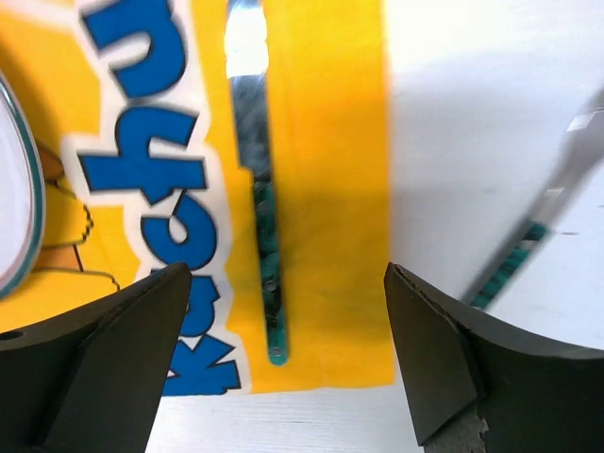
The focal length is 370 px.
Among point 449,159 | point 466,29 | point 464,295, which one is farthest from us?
point 464,295

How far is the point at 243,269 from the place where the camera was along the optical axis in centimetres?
21.4

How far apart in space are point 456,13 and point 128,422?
19.6cm

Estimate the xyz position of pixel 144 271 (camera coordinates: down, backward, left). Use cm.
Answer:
(2.3, -21.8, 9.3)

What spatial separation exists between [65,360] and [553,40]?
21.4cm

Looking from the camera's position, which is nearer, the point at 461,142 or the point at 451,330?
the point at 451,330

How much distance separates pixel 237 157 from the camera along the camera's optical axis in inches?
7.45

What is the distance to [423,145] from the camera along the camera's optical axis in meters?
0.18

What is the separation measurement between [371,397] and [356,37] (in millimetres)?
217

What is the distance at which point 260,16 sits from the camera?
0.16 metres

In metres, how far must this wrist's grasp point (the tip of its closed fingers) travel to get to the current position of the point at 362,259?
0.07

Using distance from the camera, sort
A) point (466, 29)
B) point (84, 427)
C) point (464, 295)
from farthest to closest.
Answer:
1. point (464, 295)
2. point (466, 29)
3. point (84, 427)

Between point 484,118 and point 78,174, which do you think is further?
point 78,174

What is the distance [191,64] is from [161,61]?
0.01 metres

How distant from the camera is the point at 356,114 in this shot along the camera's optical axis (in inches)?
7.02

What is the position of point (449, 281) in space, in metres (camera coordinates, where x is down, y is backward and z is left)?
(0.028, -0.211, -0.084)

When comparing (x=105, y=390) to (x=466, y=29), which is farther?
(x=466, y=29)

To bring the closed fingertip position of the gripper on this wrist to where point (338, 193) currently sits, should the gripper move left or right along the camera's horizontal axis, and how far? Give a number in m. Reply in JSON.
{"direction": "right", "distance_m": 0.025}

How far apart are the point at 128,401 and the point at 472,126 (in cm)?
18.0

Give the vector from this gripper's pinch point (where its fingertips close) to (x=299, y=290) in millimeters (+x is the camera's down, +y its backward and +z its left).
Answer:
(18, -68, -5)

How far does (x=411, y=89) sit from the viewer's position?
173 mm

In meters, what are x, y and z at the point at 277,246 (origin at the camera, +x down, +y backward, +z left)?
(0.008, -0.207, 0.014)

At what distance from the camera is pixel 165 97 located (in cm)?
18.0

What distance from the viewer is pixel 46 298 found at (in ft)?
0.76

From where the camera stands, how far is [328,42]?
167 millimetres

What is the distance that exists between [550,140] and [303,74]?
0.12m

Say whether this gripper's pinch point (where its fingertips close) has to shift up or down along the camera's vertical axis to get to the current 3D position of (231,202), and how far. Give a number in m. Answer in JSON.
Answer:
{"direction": "up", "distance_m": 0.032}
